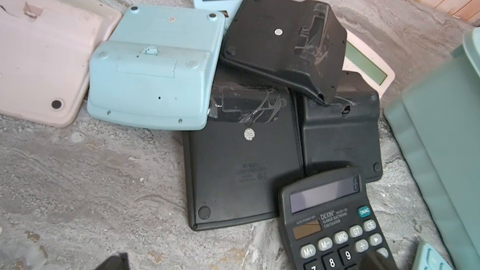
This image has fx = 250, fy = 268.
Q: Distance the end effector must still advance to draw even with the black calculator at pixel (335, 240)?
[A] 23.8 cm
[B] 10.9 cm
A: [B] 10.9 cm
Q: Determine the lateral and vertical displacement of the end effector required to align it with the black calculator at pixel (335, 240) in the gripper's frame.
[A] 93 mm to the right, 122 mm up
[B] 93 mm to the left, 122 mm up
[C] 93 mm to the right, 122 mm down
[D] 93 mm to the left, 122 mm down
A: [C] 93 mm to the right, 122 mm down
